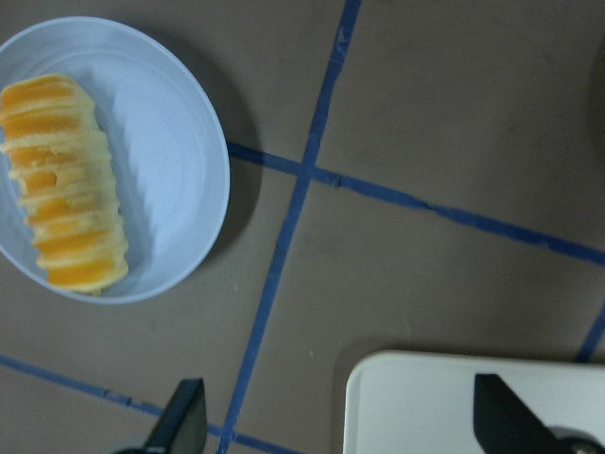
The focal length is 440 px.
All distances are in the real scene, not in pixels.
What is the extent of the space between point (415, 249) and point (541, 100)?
127 millimetres

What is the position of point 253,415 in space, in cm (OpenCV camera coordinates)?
(-4.1, 15.5, 36.4)

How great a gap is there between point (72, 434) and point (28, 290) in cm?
13.6

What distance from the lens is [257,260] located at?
1.096ft

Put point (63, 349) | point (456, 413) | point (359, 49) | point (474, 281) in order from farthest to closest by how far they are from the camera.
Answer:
point (63, 349)
point (456, 413)
point (474, 281)
point (359, 49)

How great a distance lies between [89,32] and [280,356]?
27.0 cm

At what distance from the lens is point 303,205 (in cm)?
32.0

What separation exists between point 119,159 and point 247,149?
9.9 centimetres

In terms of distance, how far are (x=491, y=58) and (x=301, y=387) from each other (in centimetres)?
27.5

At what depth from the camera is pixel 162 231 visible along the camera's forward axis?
0.34 meters

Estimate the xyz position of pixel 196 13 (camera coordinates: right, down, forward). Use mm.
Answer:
(-72, -145, 301)

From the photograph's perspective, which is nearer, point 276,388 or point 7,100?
point 7,100

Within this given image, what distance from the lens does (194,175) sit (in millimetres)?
325

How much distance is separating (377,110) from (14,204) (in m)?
0.28

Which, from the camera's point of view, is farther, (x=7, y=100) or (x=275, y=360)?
(x=275, y=360)

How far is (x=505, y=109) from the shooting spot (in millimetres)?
290

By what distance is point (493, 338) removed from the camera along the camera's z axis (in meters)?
0.33

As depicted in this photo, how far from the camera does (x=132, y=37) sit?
290 mm

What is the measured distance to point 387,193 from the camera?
31.1 centimetres

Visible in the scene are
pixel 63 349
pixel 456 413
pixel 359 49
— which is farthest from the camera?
pixel 63 349

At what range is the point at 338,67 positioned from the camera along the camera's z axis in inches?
11.65

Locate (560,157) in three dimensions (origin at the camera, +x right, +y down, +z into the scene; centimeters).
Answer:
(17.2, -4.6, 29.2)

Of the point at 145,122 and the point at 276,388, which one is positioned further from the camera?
the point at 276,388
